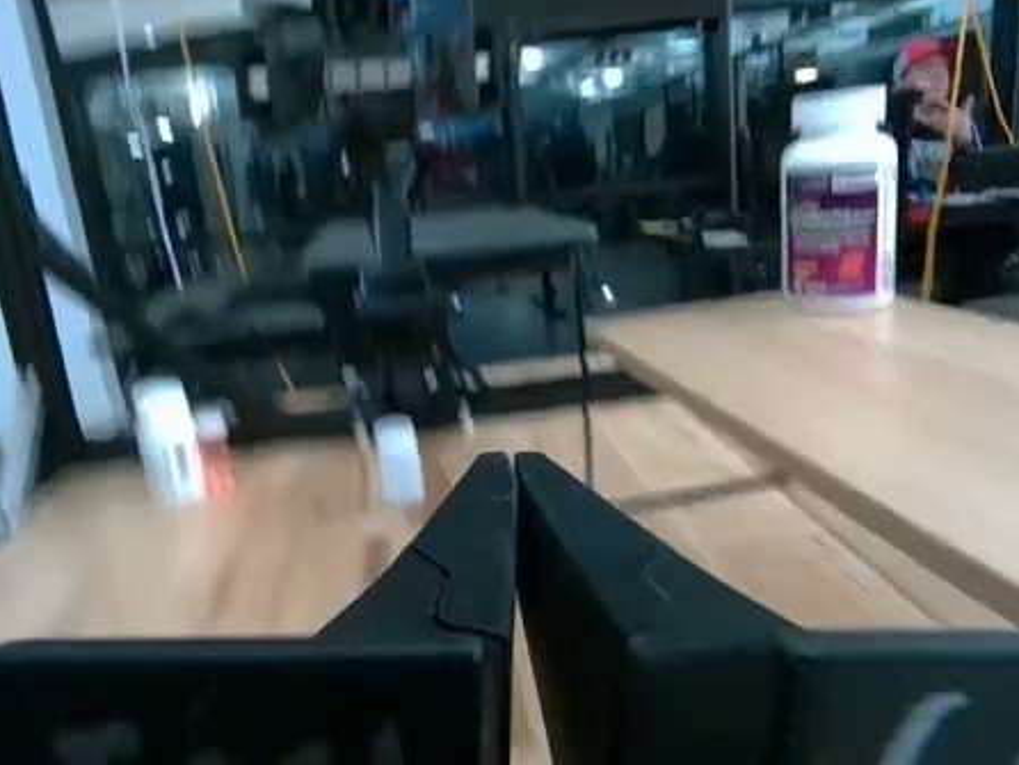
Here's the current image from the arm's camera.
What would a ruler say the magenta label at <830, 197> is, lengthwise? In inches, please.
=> 2.9
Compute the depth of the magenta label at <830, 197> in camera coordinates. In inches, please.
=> 17.1
